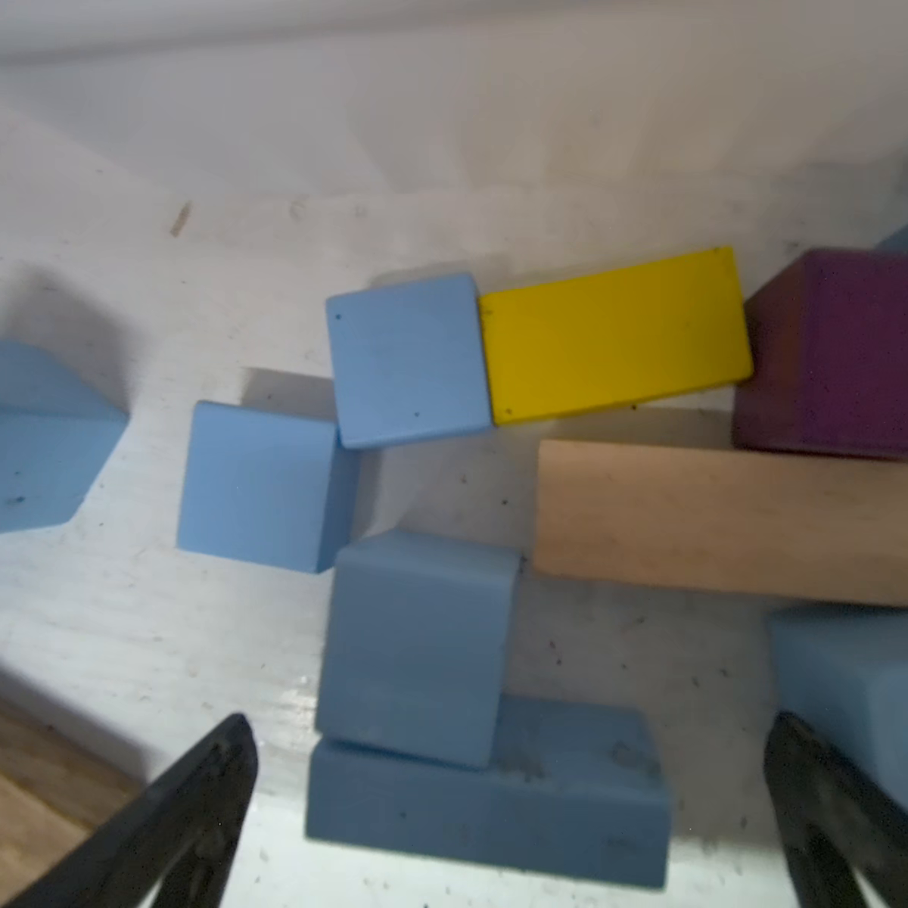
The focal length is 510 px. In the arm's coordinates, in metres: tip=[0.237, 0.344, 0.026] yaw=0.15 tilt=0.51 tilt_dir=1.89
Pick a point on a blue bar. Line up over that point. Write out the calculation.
Blue bar: at (488, 810)
Where the gripper would land: (513, 740)
Error right in the image ≈ -0.003 m
Error up in the image ≈ -0.006 m
Image right, in the arm's axes = (cos(yaw), sin(yaw)) = (cos(0.15), sin(0.15)) = (0.989, 0.149)
Image up, in the arm's axes = (-sin(yaw), cos(yaw)) = (-0.149, 0.989)
Move = error right · image right + error up · image up = -0.003 · (0.989, 0.149) + (-0.006) · (-0.149, 0.989) = (-0.002, -0.006) m
Goal = tip + move = (0.237, 0.344) + (-0.002, -0.006) = (0.235, 0.338) m
Distance to move = √((-0.002)² + (-0.006)²) = 0.006 m
Lined up before the move (within 0.02 m)? 0.006 < 0.02, so yes
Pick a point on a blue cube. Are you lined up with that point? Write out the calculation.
Blue cube: at (417, 645)
Where the gripper would land: (513, 740)
Error right in the image ≈ -0.014 m
Error up in the image ≈ 0.019 m
Image right, in the arm's axes = (cos(yaw), sin(yaw)) = (cos(0.15), sin(0.15)) = (0.989, 0.149)
Image up, in the arm's axes = (-sin(yaw), cos(yaw)) = (-0.149, 0.989)
Move = error right · image right + error up · image up = -0.014 · (0.989, 0.149) + 0.019 · (-0.149, 0.989) = (-0.017, 0.017) m
Goal = tip + move = (0.237, 0.344) + (-0.017, 0.017) = (0.220, 0.361) m
Distance to move = √((-0.017)² + 0.017²) = 0.024 m
Lined up (within 0.02 m)? 0.024 ≥ 0.02, so no
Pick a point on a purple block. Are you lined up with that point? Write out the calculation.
Purple block: at (866, 353)
Where the gripper would land: (513, 740)
Error right in the image ≈ 0.056 m
Error up in the image ≈ 0.063 m
Image right, in the arm's axes = (cos(yaw), sin(yaw)) = (cos(0.15), sin(0.15)) = (0.989, 0.149)
Image up, in the arm's axes = (-sin(yaw), cos(yaw)) = (-0.149, 0.989)
Move = error right · image right + error up · image up = 0.056 · (0.989, 0.149) + 0.063 · (-0.149, 0.989) = (0.046, 0.071) m
Goal = tip + move = (0.237, 0.344) + (0.046, 0.071) = (0.283, 0.415) m
Distance to move = √(0.046² + 0.071²) = 0.085 m
Lined up (within 0.02 m)? 0.085 ≥ 0.02, so no
